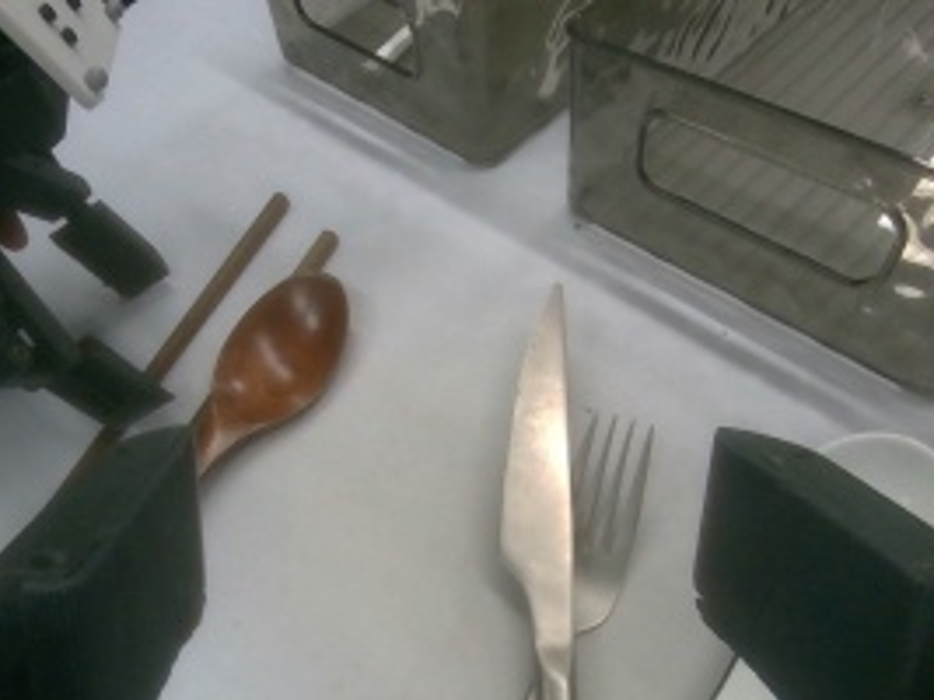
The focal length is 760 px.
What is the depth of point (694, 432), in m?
0.243
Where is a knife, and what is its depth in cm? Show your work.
Pixel: (536, 463)
Edge pixels: (509, 563), (572, 561)
Apparent span = sqrt((572 - 509)**2 + (563 - 561)**2) = 63 px
Actual span ~ 1.8 cm
Depth = focal length * actual span / apparent span = 760 * 1.8 / 63 = 21.7 cm
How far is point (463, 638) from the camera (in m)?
0.222
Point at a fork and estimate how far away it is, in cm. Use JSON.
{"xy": [606, 512], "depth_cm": 23.3}
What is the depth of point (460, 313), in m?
0.287
